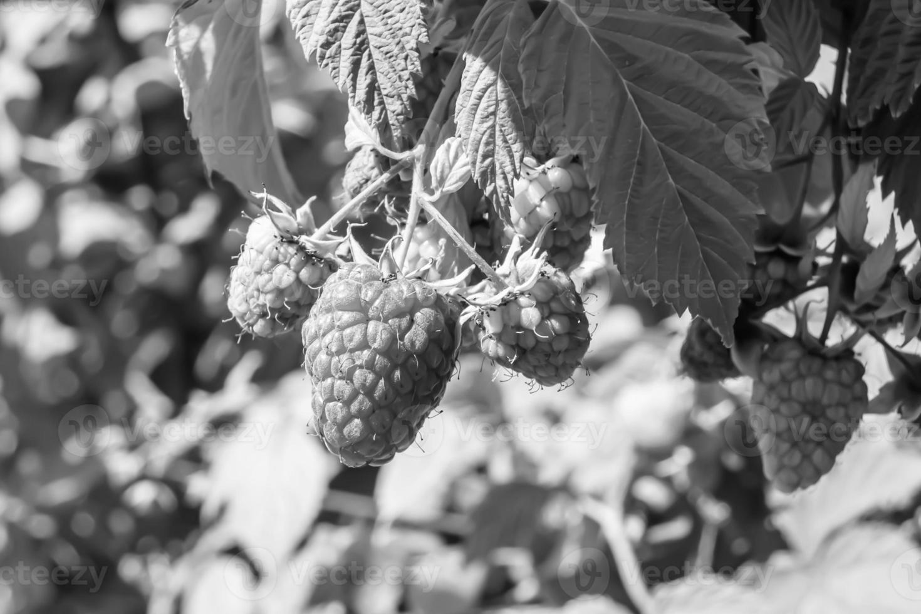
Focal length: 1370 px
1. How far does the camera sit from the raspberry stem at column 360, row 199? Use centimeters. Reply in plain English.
Along the camera's viewing axis, the raspberry stem at column 360, row 199 is 17.9 centimeters out.
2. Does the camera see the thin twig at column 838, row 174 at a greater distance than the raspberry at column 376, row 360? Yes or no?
yes
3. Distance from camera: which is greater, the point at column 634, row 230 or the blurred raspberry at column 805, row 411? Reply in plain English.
Between the point at column 634, row 230 and the blurred raspberry at column 805, row 411, the greater distance from the camera belongs to the blurred raspberry at column 805, row 411.
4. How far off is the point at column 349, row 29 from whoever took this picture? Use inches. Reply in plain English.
In camera coordinates, the point at column 349, row 29 has a depth of 6.8 inches.
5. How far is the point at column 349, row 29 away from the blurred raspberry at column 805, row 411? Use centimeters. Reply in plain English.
The real-world distance between the point at column 349, row 29 and the blurred raspberry at column 805, row 411 is approximately 9.2 centimeters.
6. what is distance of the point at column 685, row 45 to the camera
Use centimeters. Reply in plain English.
Relative to the camera, the point at column 685, row 45 sits at a depth of 18.0 centimeters.
